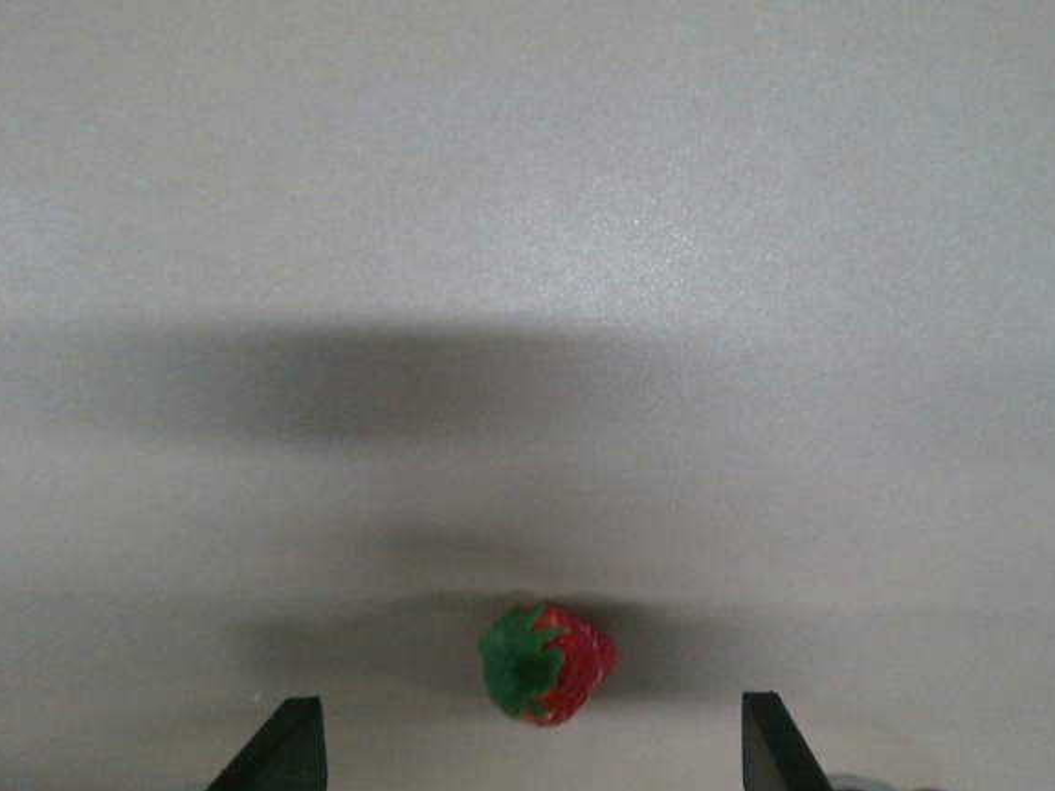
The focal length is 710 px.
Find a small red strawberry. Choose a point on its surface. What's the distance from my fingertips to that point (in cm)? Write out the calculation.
Where the fingertips would meet: pixel (535, 701), depth ≈ 16.4 cm
Small red strawberry: pixel (544, 656), depth ≈ 18.7 cm
Forward = object depth - fingertip depth = 18.7 - 16.4 = 2.3 cm
Right of the fingertips ≈ 0.1 cm
Down from the fingertips ≈ -0.4 cm
Distance = √(forward² + right² + down²) = √(2.3² + 0.1² + (-0.4)²) = 2.3 cm
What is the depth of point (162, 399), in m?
0.189
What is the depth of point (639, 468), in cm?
19.9
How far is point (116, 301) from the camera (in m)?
0.184
